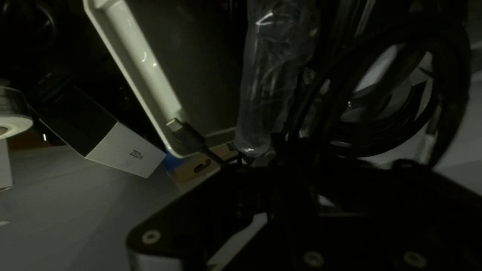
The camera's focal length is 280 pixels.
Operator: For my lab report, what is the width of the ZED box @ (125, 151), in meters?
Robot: 0.045
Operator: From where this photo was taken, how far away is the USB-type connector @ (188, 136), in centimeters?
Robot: 16.7
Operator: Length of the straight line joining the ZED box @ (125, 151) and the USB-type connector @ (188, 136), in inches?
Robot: 6.6
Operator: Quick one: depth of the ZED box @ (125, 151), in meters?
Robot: 0.303
